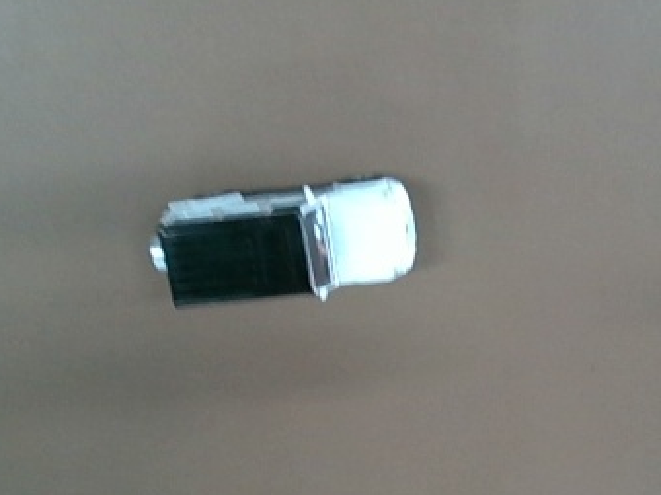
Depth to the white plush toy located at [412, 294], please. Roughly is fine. There isn't a white plush toy in this view.
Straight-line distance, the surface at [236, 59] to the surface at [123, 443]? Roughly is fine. They're about 24 centimeters apart.
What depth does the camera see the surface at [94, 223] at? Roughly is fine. It's about 43 centimeters away.
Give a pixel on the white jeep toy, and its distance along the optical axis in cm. [291, 238], 37 centimeters
